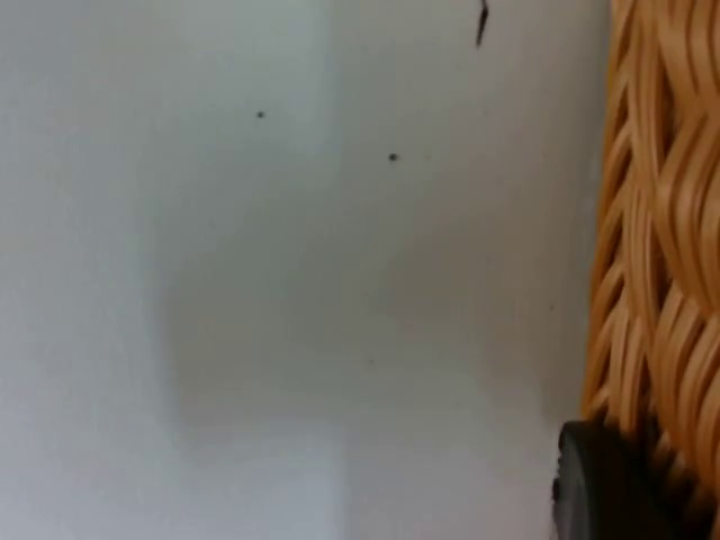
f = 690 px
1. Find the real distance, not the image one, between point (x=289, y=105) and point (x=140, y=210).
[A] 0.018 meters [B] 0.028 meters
[B]
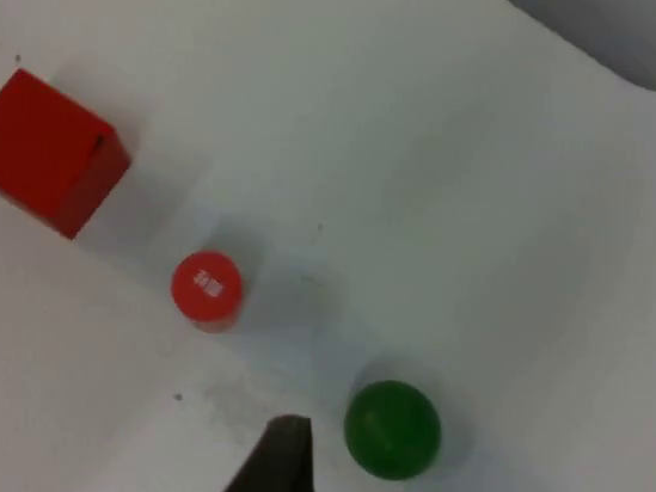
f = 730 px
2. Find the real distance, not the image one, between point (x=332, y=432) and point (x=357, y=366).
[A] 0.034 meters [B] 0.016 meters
[A]
